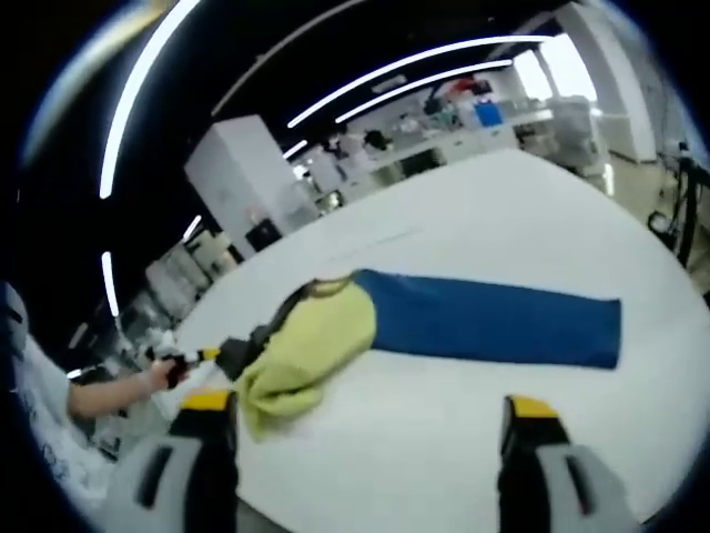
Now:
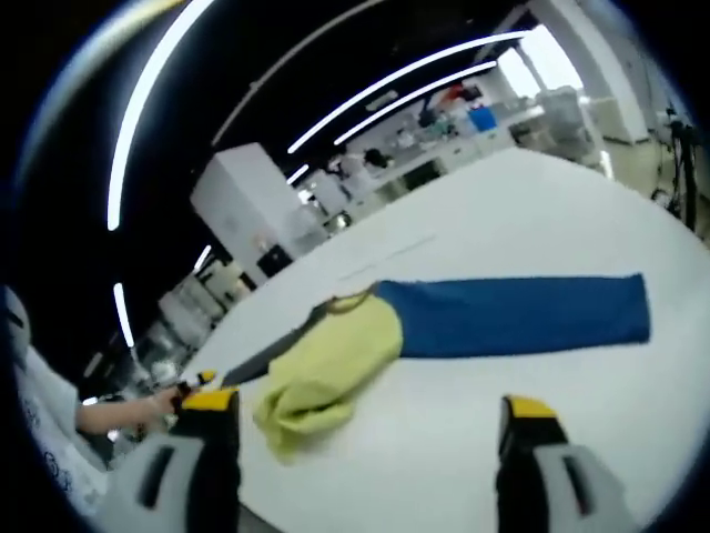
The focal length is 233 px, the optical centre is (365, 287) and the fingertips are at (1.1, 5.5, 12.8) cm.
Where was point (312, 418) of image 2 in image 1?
[285, 400]
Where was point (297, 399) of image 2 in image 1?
[273, 380]
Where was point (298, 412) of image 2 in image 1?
[273, 394]
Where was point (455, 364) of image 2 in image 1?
[425, 362]
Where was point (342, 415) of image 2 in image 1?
[313, 400]
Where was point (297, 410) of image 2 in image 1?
[272, 391]
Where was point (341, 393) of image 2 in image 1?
[313, 378]
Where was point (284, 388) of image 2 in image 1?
[261, 368]
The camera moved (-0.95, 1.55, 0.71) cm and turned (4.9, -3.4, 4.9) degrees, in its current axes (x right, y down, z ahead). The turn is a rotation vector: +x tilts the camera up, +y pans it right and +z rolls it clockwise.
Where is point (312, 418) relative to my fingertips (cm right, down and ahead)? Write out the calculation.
In image 1: (285, 400)
Lens distortion: too large to triangulate
Depth by eye ≈ 24.6 cm
Right of the camera ≈ -6.5 cm
Down from the camera ≈ 15.9 cm
Offset = (right, down, depth) − fingertips = (-6.5, 15.9, 24.6) − (1.1, 5.5, 12.8) = (-7.6, 10.4, 11.8) cm
Between the fingers? no
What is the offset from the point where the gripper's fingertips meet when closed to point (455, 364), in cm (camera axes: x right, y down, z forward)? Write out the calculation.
In image 1: (425, 362)
Lens distortion: too large to triangulate
Depth by eye ≈ 22.9 cm
Right of the camera ≈ 9.7 cm
Down from the camera ≈ 8.4 cm
Offset = (right, down, depth) − fingertips = (9.7, 8.4, 22.9) − (1.1, 5.5, 12.8) = (8.6, 2.9, 10.1) cm
Between the fingers? no
